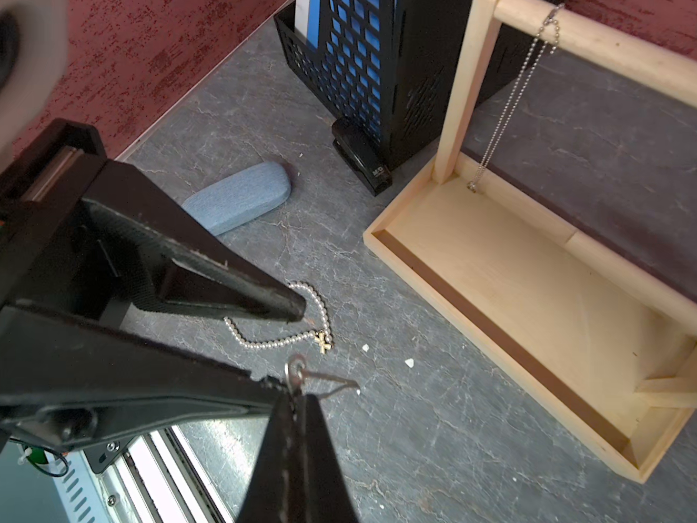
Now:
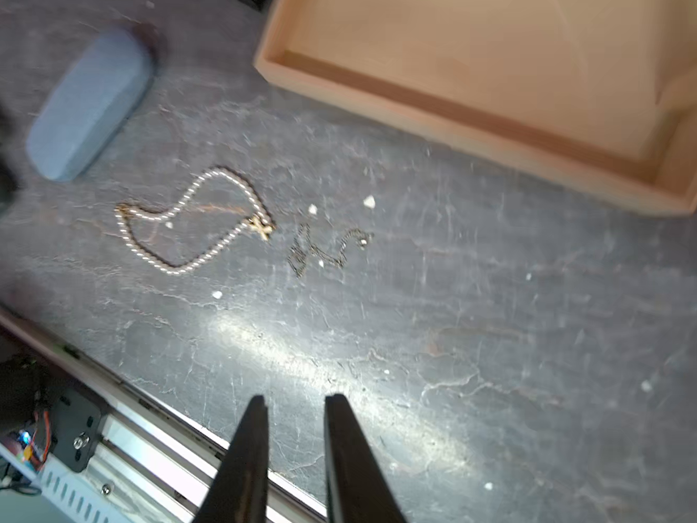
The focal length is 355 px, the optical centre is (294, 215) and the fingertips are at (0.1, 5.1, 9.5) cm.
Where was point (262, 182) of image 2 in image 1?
[335, 310]
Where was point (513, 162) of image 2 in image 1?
[523, 384]
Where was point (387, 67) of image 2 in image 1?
[451, 274]
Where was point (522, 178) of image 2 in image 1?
[527, 398]
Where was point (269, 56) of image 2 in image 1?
[372, 231]
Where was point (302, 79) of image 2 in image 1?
[389, 254]
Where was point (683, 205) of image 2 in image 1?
[637, 475]
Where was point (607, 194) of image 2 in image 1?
[586, 441]
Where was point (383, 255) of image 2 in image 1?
[407, 408]
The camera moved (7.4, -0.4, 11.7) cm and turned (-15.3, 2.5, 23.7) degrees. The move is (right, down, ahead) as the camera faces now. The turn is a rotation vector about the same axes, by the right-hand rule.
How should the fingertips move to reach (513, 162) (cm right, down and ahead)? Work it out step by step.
Match in image 1: (523, 384)
Lens distortion: small, but non-square pixels can throw off triangulation
Estimated depth: about 25.3 cm
Right of the camera: about 15.6 cm
Down from the camera: about -3.5 cm
From the fingertips = (right, down, depth) - fingertips = (15.6, -3.5, 25.3) - (0.1, 5.1, 9.5) = (15.5, -8.6, 15.8) cm
Between the fingers? no
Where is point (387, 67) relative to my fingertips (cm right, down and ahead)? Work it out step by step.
Match in image 1: (451, 274)
Lens distortion: small, but non-square pixels can throw off triangulation
Estimated depth: about 29.2 cm
Right of the camera: about 7.7 cm
Down from the camera: about -11.4 cm
From the fingertips = (right, down, depth) - fingertips = (7.7, -11.4, 29.2) - (0.1, 5.1, 9.5) = (7.6, -16.5, 19.7) cm
Between the fingers? no
